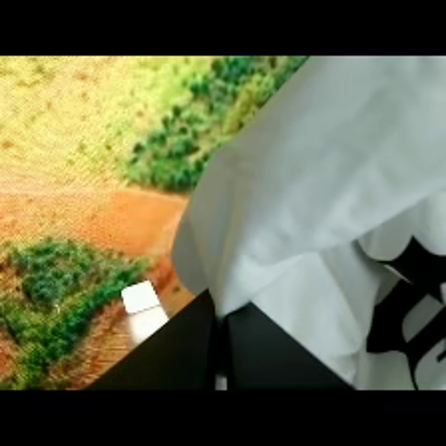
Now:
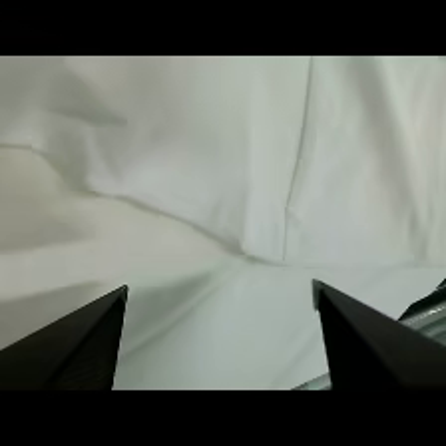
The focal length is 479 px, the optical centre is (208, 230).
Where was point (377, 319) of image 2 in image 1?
on the gripper
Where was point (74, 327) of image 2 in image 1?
on the gripper
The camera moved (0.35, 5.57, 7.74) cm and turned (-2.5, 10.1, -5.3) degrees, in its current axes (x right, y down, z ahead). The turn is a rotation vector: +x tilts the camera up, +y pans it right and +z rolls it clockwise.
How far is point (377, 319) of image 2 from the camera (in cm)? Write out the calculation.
In image 1: it moves with the camera, so can't triangulate
Estimated depth ≈ 9.0 cm
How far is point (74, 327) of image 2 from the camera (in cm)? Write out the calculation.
In image 1: it moves with the camera, so can't triangulate
Estimated depth ≈ 8.8 cm
